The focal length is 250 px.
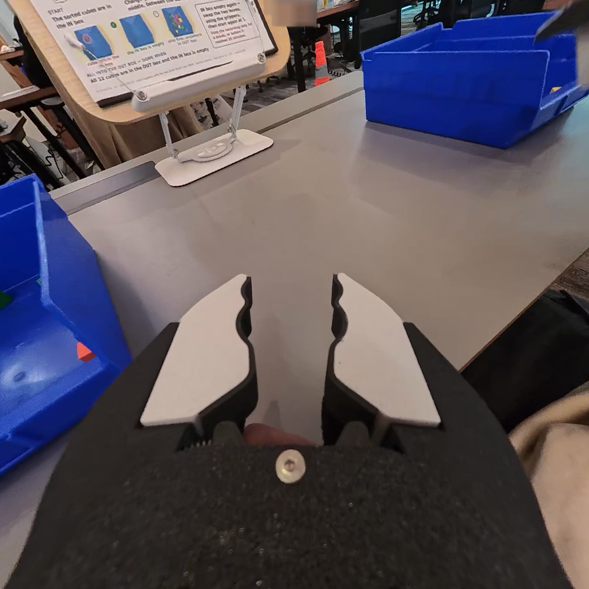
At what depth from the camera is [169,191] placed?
443 mm

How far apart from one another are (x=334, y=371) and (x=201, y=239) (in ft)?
1.008

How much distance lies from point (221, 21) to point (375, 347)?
0.526 meters

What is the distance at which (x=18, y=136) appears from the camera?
1638 mm

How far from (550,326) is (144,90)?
2.009 ft

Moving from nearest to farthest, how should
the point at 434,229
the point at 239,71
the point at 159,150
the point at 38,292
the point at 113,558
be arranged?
the point at 113,558
the point at 434,229
the point at 38,292
the point at 239,71
the point at 159,150

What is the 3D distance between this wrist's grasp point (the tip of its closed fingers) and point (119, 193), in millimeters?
511

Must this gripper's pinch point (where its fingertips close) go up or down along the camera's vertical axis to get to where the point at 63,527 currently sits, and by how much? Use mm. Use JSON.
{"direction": "down", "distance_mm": 51}

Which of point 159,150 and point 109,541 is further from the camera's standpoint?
point 159,150

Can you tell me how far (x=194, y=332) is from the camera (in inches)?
3.43

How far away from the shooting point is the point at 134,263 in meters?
0.321

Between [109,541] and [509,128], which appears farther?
[509,128]

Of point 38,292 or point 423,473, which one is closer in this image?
point 423,473

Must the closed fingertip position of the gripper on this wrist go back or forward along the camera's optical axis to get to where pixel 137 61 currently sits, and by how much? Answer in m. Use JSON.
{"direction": "forward", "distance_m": 0.191}

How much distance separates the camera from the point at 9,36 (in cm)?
315.1

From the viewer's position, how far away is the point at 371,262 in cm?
25.2

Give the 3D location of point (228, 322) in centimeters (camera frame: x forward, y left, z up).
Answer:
(9.2, 2.5, -1.1)

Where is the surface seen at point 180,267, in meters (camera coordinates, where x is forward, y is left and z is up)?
(0.299, 0.138, 0.033)

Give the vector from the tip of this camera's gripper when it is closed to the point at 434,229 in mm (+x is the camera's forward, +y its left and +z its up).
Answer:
(124, -152, 60)

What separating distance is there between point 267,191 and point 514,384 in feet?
1.334

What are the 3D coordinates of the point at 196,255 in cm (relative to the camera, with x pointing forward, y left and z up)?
(31.0, 12.3, 4.9)

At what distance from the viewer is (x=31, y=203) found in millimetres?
301

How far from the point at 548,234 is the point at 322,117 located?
50.2cm

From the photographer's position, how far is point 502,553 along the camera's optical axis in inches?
1.53

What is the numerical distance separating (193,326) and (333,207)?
0.281 m

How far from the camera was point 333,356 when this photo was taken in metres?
0.078

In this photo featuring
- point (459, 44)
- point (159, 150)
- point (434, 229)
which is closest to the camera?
point (434, 229)
